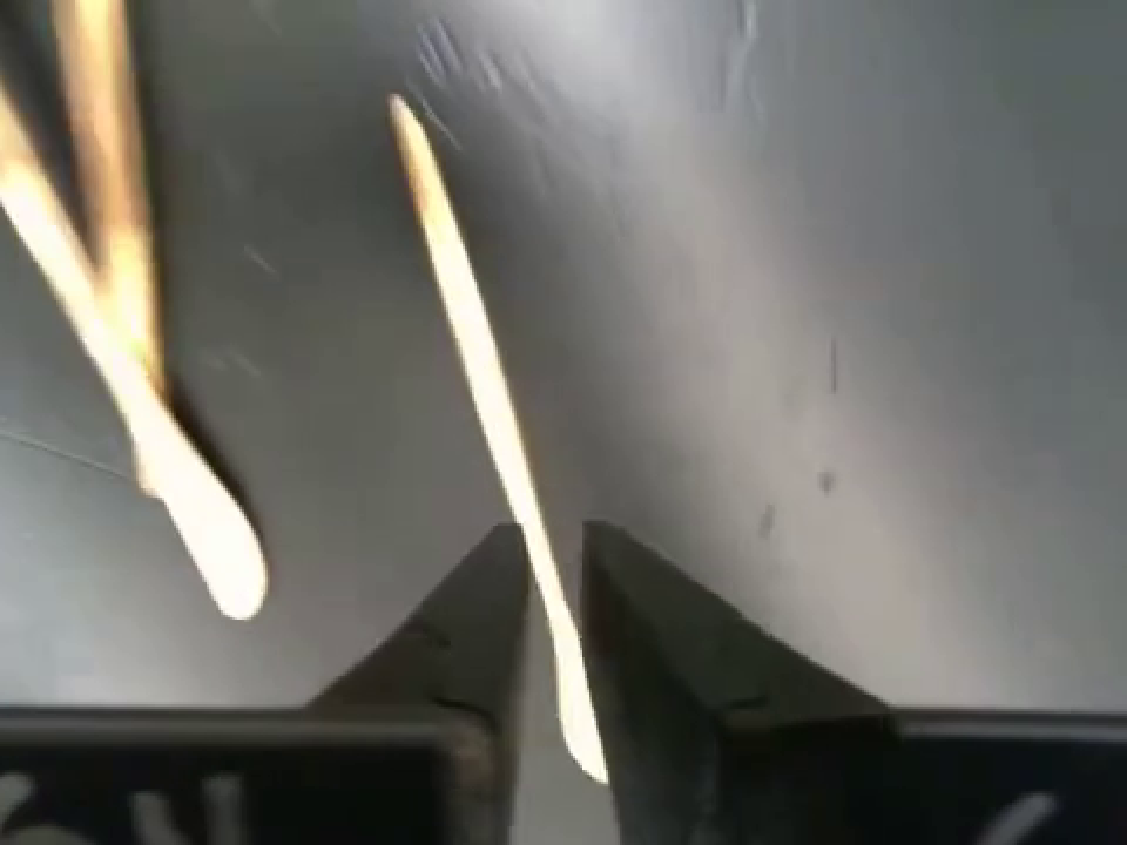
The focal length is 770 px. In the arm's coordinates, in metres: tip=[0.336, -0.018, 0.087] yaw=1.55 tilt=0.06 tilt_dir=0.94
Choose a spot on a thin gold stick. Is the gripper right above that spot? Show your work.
Thin gold stick: pixel (459, 332)
Where the gripper would land: (500, 363)
Gap right in the image ≈ -0.010 m
Gap up in the image ≈ 0.009 m
Image right, in the arm's axes = (cos(yaw), sin(yaw)) = (cos(1.55), sin(1.55)) = (0.021, 1.000)
Image up, in the arm's axes = (-sin(yaw), cos(yaw)) = (-1.000, 0.021)
Move = gap right * image right + gap up * image up = -0.010 * (0.021, 1.000) + 0.009 * (-1.000, 0.021) = (-0.009, -0.010) m
Target = tip + move = (0.336, -0.018) + (-0.009, -0.010) = (0.327, -0.028) m
Length of the move = sqrt((-0.009)^2 + (-0.010)^2) = 0.013 m
Lined up (within 0.02 m)? 0.013 < 0.02, so yes
